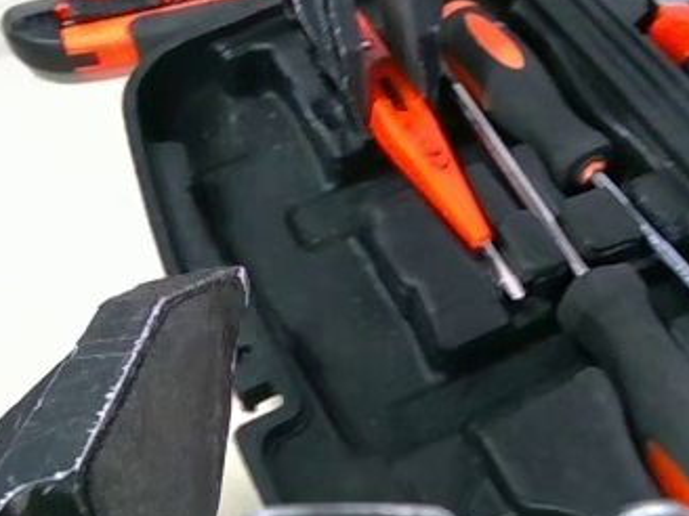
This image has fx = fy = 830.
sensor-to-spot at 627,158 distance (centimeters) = 24
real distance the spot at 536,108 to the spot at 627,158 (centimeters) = 3
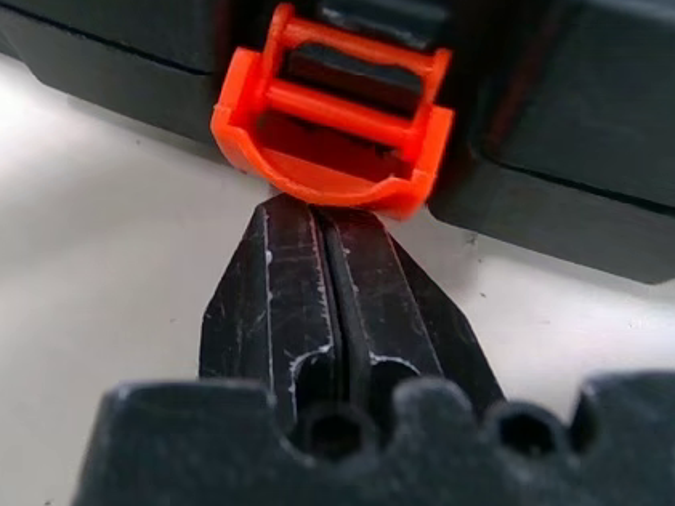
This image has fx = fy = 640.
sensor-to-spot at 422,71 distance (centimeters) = 7
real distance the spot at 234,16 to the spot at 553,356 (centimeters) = 7
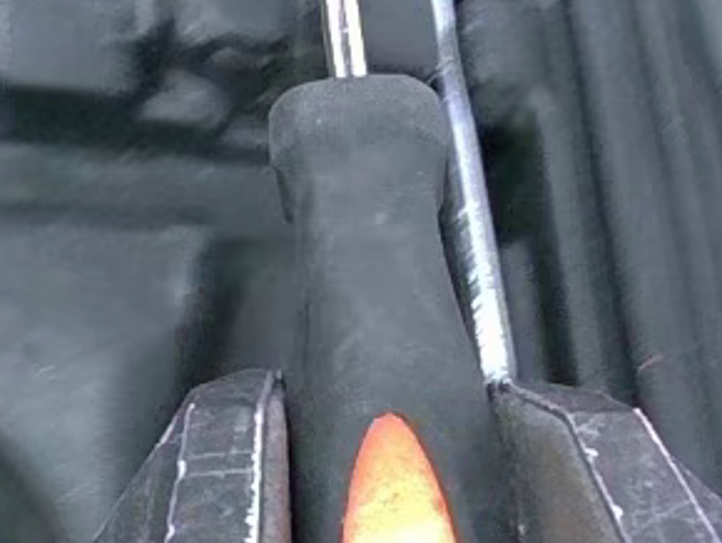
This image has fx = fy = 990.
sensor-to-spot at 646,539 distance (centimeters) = 7
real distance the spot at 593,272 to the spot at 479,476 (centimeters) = 6
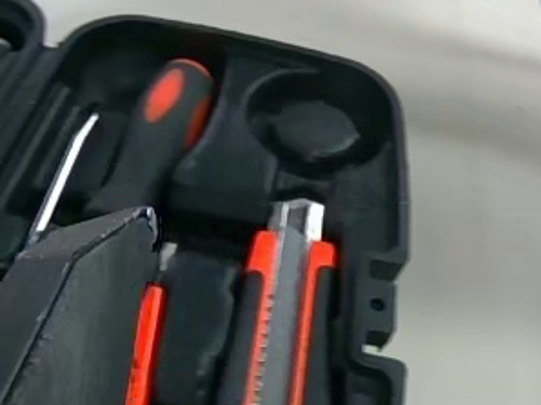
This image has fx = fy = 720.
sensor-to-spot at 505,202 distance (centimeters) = 30
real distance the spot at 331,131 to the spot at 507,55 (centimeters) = 14
